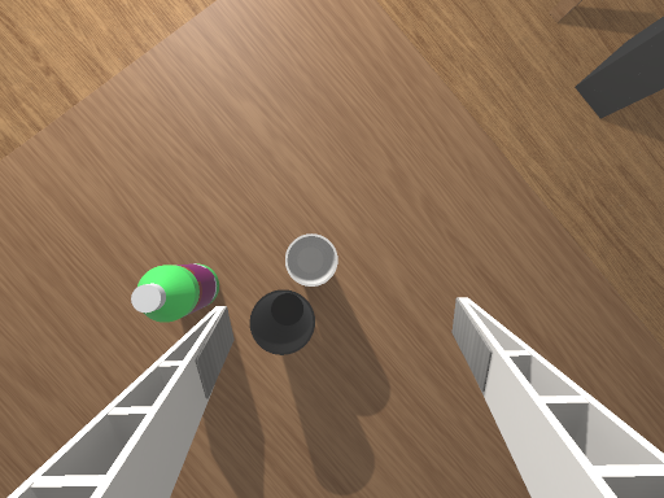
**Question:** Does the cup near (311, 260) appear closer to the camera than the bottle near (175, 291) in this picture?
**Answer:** no

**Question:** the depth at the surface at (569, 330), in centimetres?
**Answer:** about 54.4 cm

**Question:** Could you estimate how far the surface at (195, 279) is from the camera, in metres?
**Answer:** about 0.401 m

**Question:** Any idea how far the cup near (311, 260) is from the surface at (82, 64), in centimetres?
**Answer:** about 141.1 cm

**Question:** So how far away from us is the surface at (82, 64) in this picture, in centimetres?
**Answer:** about 125.0 cm

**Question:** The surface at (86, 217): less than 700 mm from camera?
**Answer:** yes

